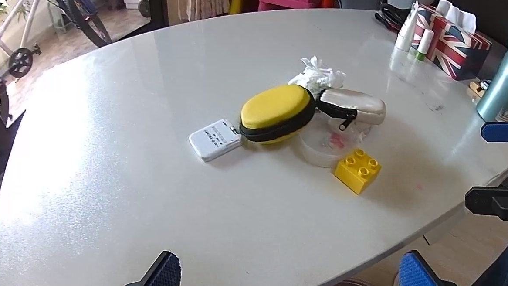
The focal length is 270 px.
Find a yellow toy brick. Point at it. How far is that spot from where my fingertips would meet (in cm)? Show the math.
Where the fingertips would meet: pixel (290, 251), depth: about 13.1 cm
Yellow toy brick: pixel (358, 168), depth: about 24.3 cm
Ahead = object depth - fingertip depth = 24.3 - 13.1 = 11.2 cm
Right of the fingertips: about 6.3 cm
Down from the fingertips: about -4.7 cm
Straight-line distance = sqrt(ahead^2 + right^2 + down^2) = sqrt(11.2^2 + 6.3^2 + (-4.7)^2) = 13.7 cm
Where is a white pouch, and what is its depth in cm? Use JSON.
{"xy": [353, 105], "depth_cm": 26.2}
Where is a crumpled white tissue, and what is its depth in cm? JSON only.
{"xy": [317, 73], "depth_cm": 31.0}
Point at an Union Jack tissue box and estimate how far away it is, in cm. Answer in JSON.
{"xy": [449, 40], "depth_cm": 39.9}
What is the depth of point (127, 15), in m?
1.55
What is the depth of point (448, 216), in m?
0.26
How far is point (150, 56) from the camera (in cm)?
37.1
